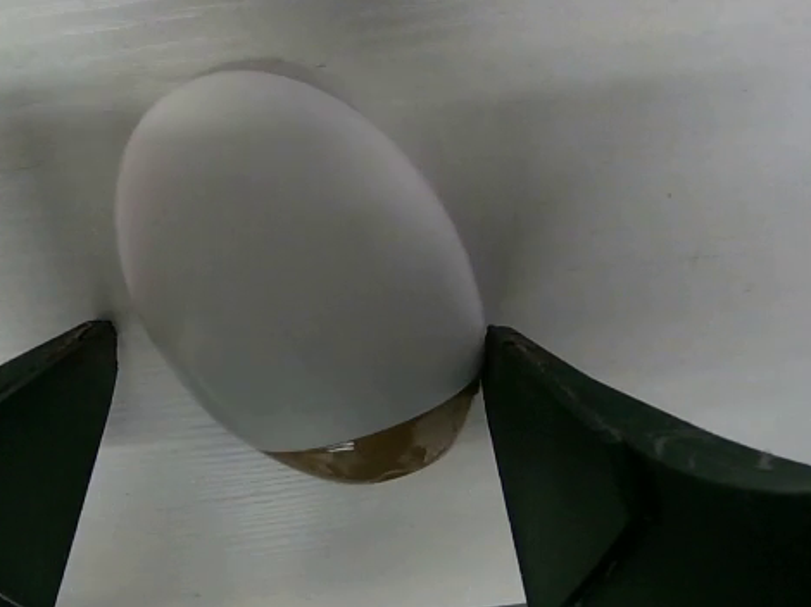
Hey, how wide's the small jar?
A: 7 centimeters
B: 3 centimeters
A: 7 centimeters
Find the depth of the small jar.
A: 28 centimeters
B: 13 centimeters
B: 13 centimeters
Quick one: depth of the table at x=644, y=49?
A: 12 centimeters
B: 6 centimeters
A: 12 centimeters
